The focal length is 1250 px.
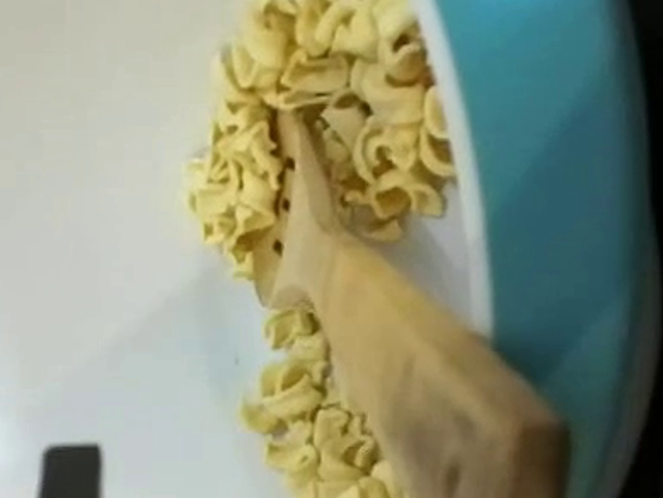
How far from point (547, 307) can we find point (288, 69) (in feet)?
0.75

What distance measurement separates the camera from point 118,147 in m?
0.42

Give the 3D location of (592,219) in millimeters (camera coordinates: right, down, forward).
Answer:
(36, -4, 186)

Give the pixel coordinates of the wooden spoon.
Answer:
(408, 377)

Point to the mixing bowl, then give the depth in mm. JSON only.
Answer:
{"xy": [17, 203], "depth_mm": 419}

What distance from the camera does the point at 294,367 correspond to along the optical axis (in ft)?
1.41

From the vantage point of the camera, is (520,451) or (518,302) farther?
(518,302)

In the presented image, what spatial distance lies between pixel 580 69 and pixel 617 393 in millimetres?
46

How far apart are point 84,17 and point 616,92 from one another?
245mm

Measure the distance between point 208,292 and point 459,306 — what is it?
0.10m

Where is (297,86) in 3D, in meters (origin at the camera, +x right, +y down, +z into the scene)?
(-0.012, -0.050, 0.402)

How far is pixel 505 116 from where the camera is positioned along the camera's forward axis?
189 mm

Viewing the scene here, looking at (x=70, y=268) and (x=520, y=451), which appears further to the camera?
(x=70, y=268)

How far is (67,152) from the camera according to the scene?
0.42 m

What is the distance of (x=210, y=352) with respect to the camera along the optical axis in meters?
0.45

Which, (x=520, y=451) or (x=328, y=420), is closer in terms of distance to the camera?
(x=520, y=451)

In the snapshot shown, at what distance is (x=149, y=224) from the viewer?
43.9cm

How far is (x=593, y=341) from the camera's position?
0.19 m

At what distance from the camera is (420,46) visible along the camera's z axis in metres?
0.37
